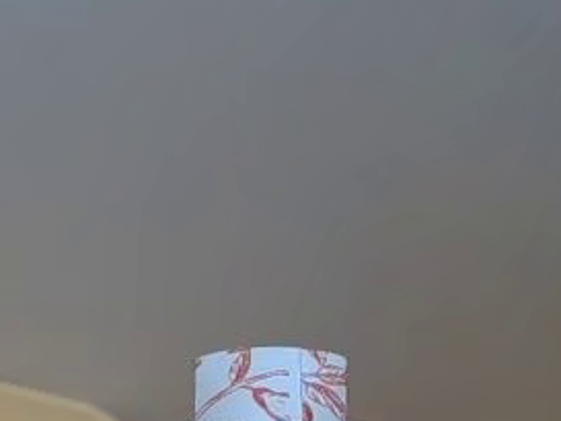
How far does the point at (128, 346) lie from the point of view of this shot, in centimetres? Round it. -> 43 cm
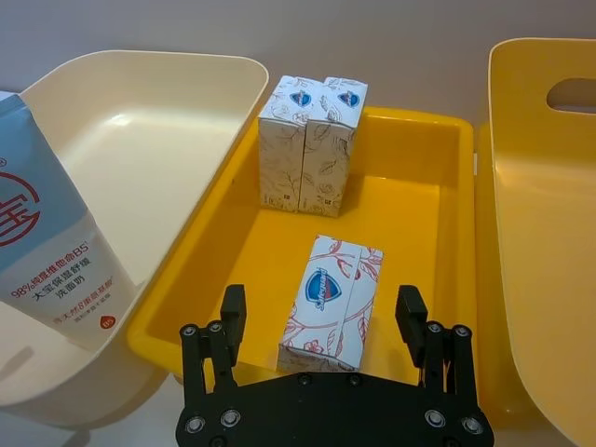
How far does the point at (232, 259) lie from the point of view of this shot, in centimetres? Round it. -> 29 cm
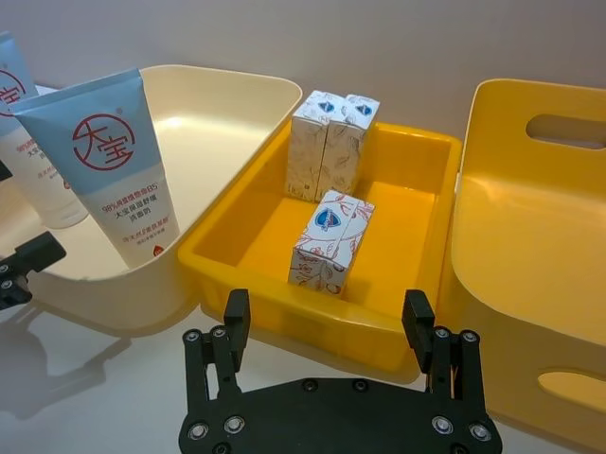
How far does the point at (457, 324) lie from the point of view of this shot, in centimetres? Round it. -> 20 cm
